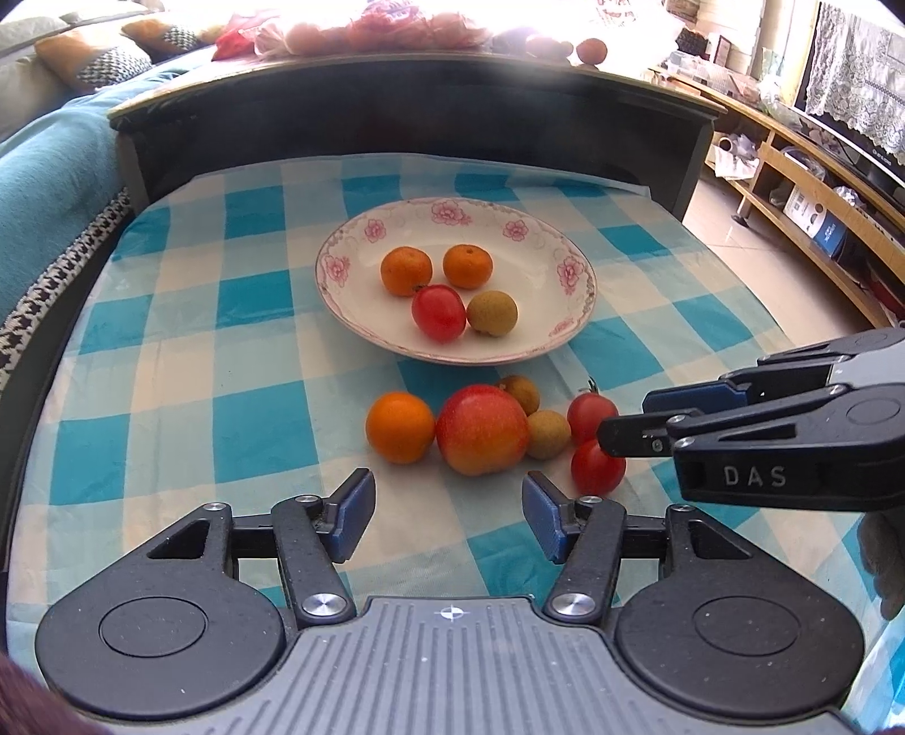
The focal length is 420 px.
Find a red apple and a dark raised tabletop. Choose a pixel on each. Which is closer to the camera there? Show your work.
Red apple: at (482, 430), depth ≈ 18.6 cm
Dark raised tabletop: at (396, 96), depth ≈ 31.1 cm
Depths: 18.6 < 31.1
Answer: red apple
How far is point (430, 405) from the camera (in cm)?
23.3
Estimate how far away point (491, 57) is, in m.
0.282
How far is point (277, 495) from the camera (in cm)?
18.7
